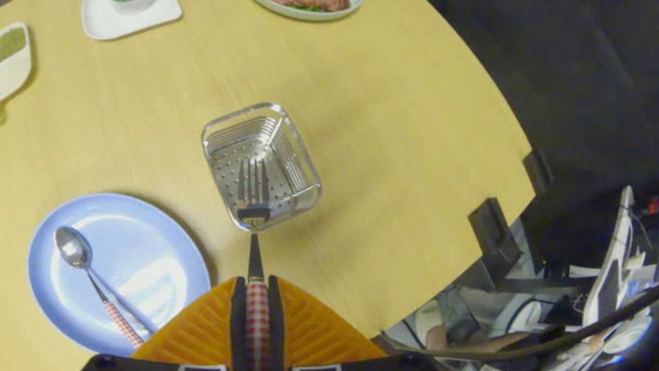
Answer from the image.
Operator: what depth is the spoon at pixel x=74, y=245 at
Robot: about 0.234 m
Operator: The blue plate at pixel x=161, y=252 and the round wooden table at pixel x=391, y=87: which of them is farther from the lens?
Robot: the round wooden table
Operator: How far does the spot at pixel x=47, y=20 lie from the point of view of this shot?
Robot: about 0.255 m
